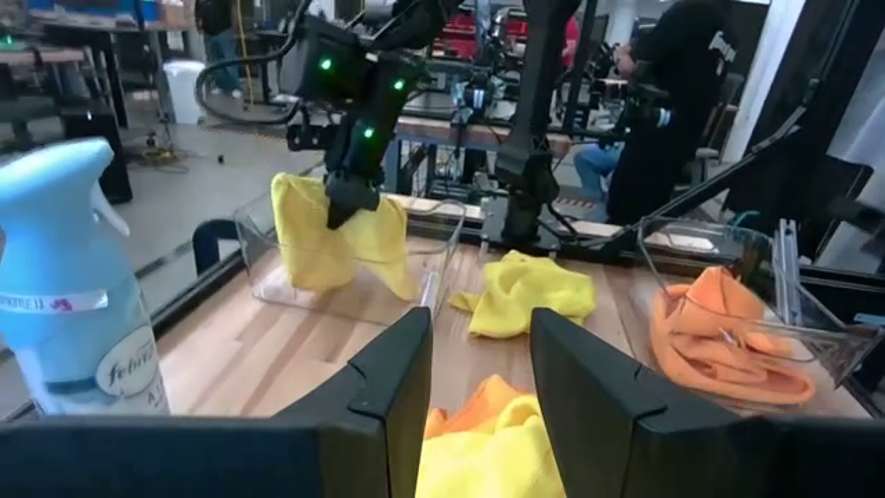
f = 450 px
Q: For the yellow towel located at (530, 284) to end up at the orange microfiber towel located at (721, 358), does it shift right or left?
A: right
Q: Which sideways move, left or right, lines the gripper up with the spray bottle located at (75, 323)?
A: left
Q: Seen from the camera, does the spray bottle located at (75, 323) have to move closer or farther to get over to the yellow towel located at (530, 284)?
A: farther
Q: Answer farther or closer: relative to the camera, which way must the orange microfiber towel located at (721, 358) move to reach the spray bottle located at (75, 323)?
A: closer
